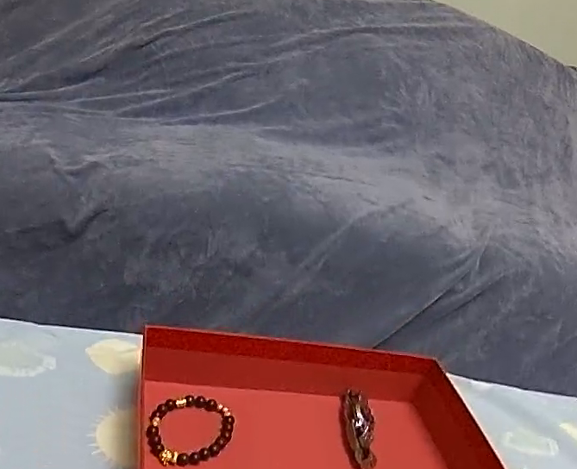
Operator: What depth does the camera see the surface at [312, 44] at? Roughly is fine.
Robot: The distance between the camera and the surface at [312, 44] comes out to 124cm.
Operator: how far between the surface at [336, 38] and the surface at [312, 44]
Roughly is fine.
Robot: Measured point to point, the surface at [336, 38] and the surface at [312, 44] are 7cm apart.
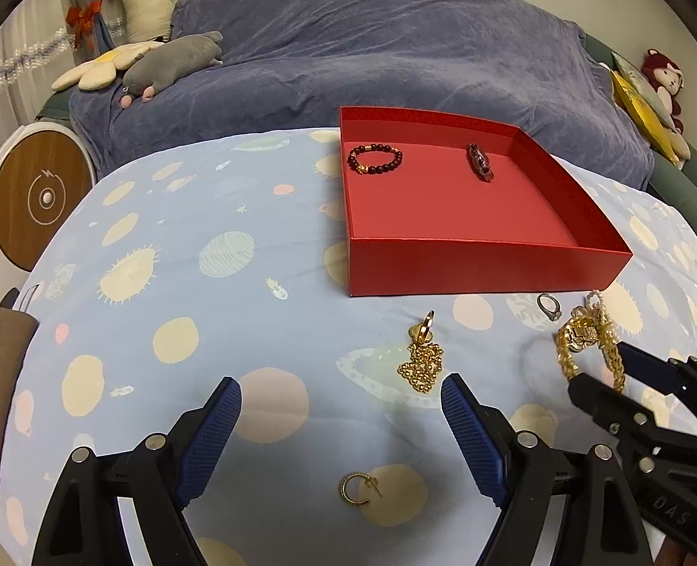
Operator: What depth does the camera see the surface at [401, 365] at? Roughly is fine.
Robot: The distance between the camera and the surface at [401, 365] comes out to 16cm.
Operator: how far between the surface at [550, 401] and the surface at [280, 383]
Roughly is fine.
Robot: Measured point to point, the surface at [550, 401] and the surface at [280, 383] are 17cm apart.
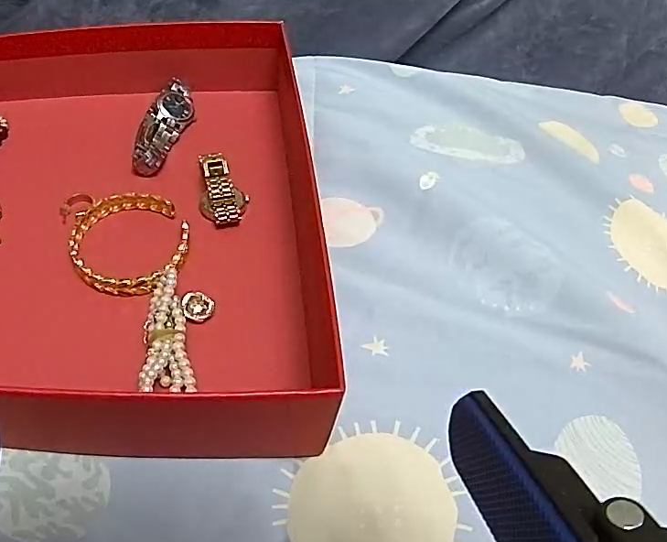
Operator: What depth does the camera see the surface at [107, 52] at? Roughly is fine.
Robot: The distance between the camera and the surface at [107, 52] comes out to 30cm.
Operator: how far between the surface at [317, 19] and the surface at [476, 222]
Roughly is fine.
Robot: Measured point to point, the surface at [317, 19] and the surface at [476, 222] are 56cm apart.
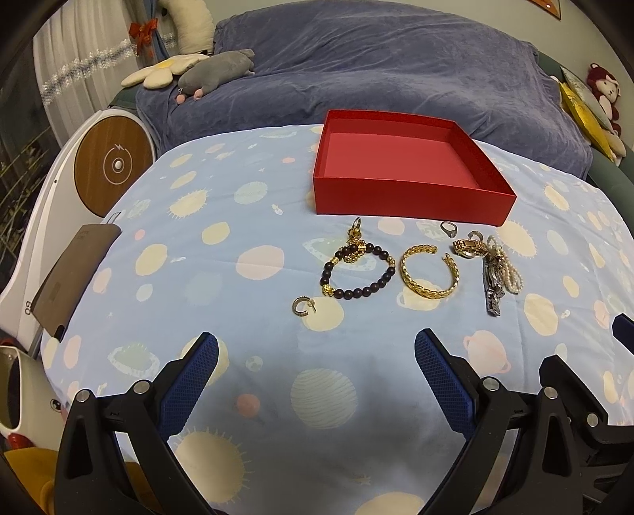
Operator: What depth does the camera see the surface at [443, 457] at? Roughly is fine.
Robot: The distance between the camera and the surface at [443, 457] comes out to 12cm.
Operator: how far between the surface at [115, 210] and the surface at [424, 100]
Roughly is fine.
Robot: Measured point to point, the surface at [115, 210] and the surface at [424, 100] are 97cm apart.
